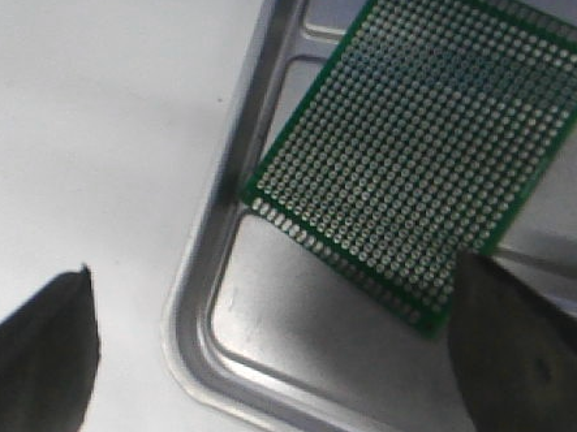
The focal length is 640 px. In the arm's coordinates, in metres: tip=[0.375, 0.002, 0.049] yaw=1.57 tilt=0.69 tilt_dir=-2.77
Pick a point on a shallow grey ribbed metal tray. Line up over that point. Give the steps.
Shallow grey ribbed metal tray: at (274, 340)
Spot straight below the gripper: (331, 312)
Offset right in the image ≈ -0.015 m
Offset up in the image ≈ -0.007 m
Image right, in the arm's axes = (cos(yaw), sin(yaw)) = (cos(1.57), sin(1.57)) = (0.001, 1.000)
Image up, in the arm's axes = (-sin(yaw), cos(yaw)) = (-1.000, 0.001)
Move = offset right × image right + offset up × image up = -0.015 × (0.001, 1.000) + (-0.007) × (-1.000, 0.001) = (0.007, -0.015) m
Goal = tip + move = (0.375, 0.002) + (0.007, -0.015) = (0.382, -0.013) m
Distance to move = √(0.007² + (-0.015)²) = 0.017 m
Lined up already (within 0.02 m)? 0.017 < 0.02, so yes
